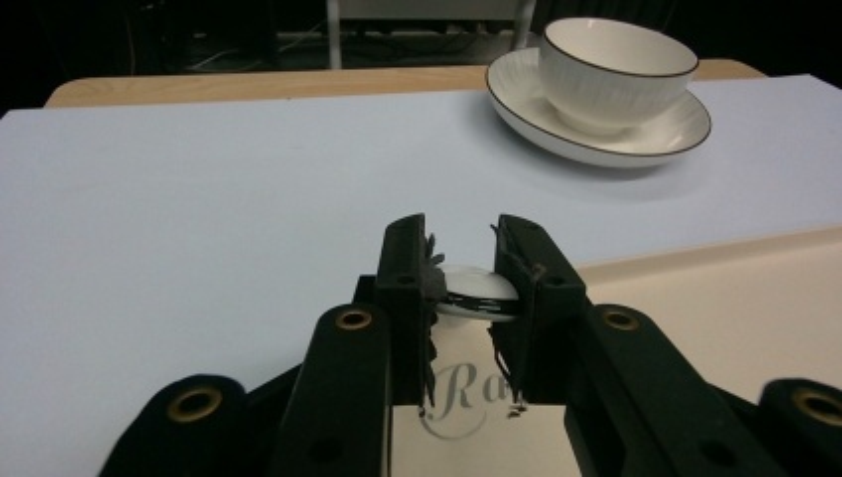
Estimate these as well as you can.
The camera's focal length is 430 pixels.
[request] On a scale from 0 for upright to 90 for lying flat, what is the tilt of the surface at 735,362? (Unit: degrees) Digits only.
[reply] 89
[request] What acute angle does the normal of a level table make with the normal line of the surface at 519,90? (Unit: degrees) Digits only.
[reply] 23
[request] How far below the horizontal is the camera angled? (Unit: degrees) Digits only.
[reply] 45
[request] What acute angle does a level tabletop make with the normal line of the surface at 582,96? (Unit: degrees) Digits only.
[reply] 17
